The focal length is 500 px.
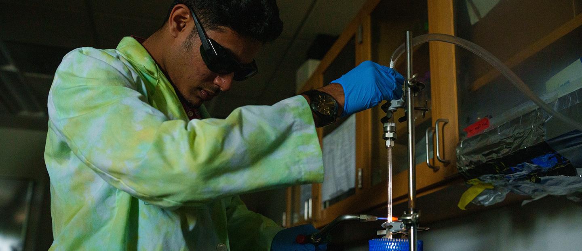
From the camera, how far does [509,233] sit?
4.64ft

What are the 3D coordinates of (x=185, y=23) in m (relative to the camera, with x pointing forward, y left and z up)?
(1.09, 0.23, 0.22)

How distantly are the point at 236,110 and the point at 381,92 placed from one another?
1.00 feet

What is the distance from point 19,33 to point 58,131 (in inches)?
97.9

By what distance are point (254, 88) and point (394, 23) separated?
6.38 feet

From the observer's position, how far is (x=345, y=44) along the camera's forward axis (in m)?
2.01

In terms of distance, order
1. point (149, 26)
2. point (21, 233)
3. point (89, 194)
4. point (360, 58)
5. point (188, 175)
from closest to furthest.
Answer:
point (188, 175) → point (89, 194) → point (360, 58) → point (149, 26) → point (21, 233)

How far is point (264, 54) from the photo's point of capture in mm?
2961

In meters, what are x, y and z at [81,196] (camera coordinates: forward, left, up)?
(0.90, 0.38, -0.13)

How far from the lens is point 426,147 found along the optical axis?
127 cm

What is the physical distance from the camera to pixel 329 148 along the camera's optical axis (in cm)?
220

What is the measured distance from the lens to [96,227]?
0.88m

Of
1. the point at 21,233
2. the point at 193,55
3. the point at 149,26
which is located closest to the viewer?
the point at 193,55

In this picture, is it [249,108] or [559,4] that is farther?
[559,4]

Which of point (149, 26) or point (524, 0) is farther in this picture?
point (149, 26)

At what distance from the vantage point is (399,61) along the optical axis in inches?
65.2

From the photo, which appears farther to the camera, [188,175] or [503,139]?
[503,139]

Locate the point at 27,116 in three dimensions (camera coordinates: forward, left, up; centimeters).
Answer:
(430, 227, 7)

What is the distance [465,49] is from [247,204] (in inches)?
144

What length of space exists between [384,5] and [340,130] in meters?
0.59

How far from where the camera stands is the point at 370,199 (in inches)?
65.6

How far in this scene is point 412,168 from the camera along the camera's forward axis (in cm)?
83

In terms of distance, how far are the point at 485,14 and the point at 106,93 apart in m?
0.93
